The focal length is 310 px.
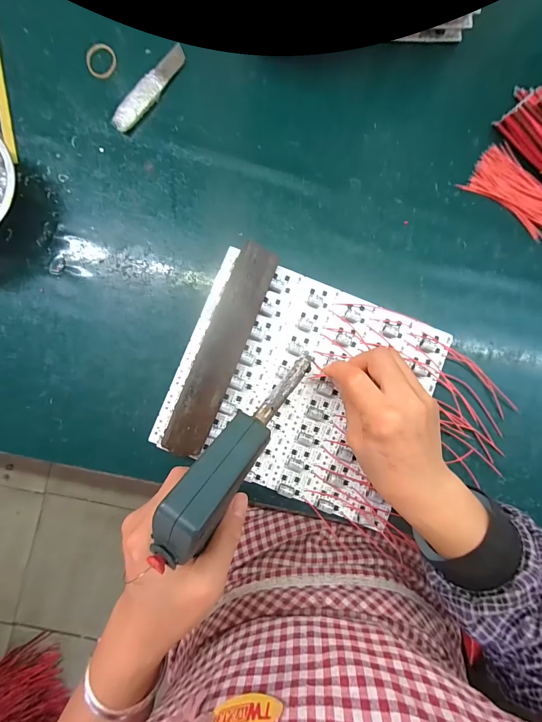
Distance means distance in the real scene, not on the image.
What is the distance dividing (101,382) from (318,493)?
0.231 meters

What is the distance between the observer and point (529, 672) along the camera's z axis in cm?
23.1

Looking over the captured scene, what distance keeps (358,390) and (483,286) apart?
19.9cm

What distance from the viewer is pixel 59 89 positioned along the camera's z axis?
30.6cm

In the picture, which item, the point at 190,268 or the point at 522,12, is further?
the point at 522,12

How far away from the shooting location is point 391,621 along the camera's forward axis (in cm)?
28.1

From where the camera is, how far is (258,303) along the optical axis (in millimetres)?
289

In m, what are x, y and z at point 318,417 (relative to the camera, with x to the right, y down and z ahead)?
(0.045, 0.053, 0.290)

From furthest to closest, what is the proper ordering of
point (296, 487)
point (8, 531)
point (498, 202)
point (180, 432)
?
point (8, 531)
point (498, 202)
point (296, 487)
point (180, 432)

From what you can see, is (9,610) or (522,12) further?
(9,610)

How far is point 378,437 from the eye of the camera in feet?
0.725

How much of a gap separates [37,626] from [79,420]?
1.205 metres

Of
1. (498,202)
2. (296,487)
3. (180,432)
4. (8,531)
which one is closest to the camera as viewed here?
(180,432)

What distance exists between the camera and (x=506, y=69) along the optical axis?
347mm

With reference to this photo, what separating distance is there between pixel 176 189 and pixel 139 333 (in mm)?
147

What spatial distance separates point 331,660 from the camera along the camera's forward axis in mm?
197

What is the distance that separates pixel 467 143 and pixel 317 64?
0.179 m

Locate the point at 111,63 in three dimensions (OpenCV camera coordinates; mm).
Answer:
(-159, -296, 309)

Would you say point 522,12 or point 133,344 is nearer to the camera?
point 133,344

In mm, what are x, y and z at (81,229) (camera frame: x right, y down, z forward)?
(-183, -127, 299)

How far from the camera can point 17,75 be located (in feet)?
0.998

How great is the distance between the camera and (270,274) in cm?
29.1

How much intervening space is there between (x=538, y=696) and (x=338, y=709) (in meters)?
0.176
